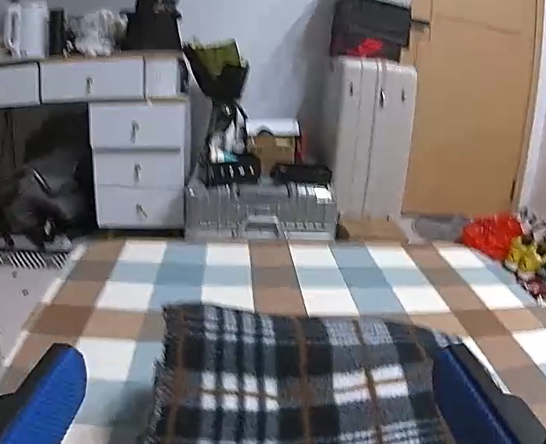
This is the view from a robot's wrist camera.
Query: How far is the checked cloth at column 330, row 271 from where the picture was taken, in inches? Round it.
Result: about 24 inches
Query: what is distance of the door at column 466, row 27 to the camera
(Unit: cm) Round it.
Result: about 183 centimetres
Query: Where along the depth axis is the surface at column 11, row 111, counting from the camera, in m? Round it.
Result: about 1.73 metres
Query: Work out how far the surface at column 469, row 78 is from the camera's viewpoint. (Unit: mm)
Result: about 1930 millimetres
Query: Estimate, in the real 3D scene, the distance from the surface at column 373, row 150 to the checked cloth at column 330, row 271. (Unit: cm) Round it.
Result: about 100 centimetres
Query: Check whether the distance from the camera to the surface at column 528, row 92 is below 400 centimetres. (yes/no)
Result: yes
